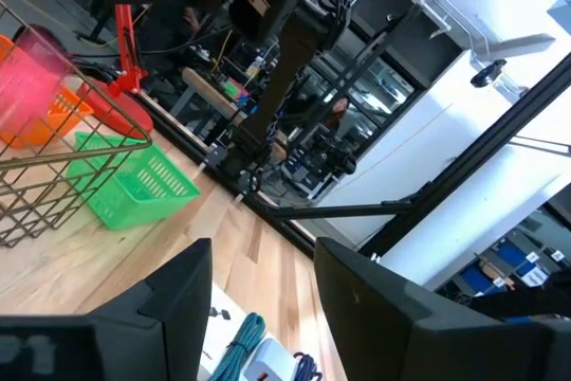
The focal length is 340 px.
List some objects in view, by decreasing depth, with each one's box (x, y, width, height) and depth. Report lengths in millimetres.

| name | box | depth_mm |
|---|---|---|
| red plate | [77, 80, 76, 59] | 591 |
| green plastic basket | [67, 132, 133, 98] | 500 |
| teal cable bundle | [210, 313, 55, 68] | 376 |

